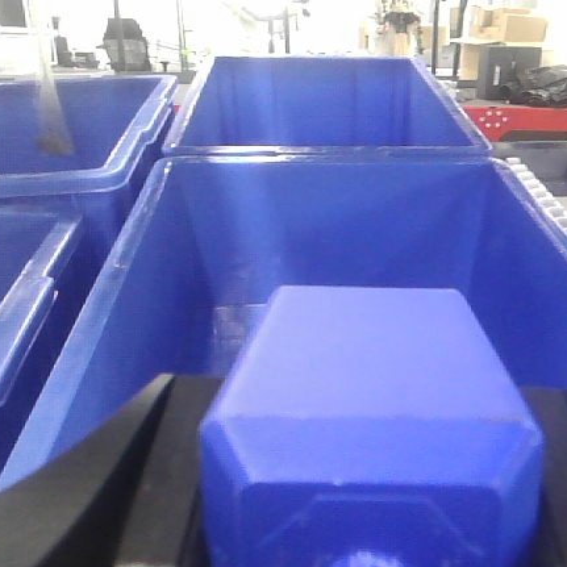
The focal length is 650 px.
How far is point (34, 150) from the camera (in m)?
0.84
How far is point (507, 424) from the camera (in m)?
0.08
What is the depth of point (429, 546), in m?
0.07
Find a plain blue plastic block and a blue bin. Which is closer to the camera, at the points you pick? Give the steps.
Plain blue plastic block: at (369, 430), depth ≈ 7.7 cm
Blue bin: at (249, 105), depth ≈ 105.4 cm
Comparison: 7.7 < 105.4
Closer to the camera: plain blue plastic block
